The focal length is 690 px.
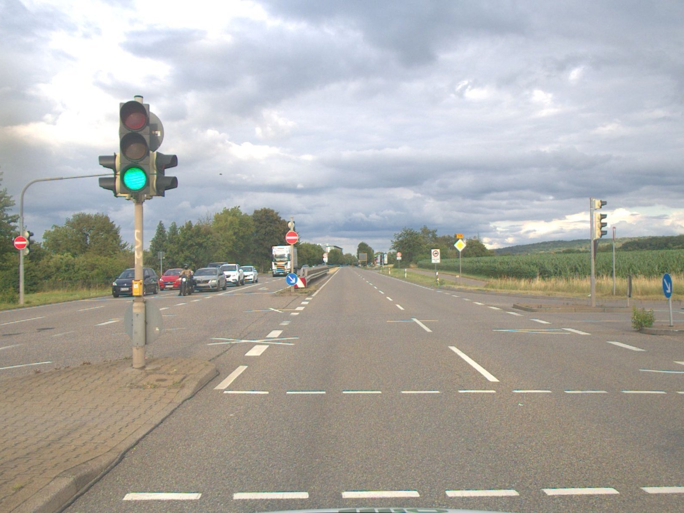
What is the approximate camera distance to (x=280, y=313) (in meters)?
21.6

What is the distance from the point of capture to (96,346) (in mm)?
13512

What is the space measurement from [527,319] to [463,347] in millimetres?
7576

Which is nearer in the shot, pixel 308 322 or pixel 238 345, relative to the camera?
pixel 238 345

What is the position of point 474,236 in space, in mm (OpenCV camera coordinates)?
(8536, -1234, 44241)

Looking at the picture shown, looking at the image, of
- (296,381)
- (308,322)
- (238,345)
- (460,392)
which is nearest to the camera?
(460,392)

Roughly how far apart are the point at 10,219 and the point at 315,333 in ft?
97.6

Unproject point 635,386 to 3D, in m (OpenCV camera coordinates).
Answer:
(3.79, 1.60, 8.85)

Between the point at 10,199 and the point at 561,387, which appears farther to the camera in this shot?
the point at 10,199

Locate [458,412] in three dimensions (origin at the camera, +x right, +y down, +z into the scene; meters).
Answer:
(1.22, 1.55, 7.20)

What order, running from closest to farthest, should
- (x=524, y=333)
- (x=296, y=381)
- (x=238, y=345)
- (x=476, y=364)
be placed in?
(x=296, y=381) < (x=476, y=364) < (x=238, y=345) < (x=524, y=333)

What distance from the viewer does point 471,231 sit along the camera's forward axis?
4436 centimetres

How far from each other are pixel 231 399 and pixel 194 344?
5644 mm

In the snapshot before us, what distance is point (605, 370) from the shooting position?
10155 mm

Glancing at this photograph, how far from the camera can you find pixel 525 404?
301 inches

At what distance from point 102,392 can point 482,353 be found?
6609 millimetres

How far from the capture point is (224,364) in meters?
10.6

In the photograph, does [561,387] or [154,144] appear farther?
[154,144]

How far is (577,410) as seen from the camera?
727 centimetres

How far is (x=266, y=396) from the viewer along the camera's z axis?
26.3 feet

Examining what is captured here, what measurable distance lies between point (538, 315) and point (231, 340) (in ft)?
37.1

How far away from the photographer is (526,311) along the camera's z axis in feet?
76.9

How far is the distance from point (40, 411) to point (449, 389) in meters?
4.60
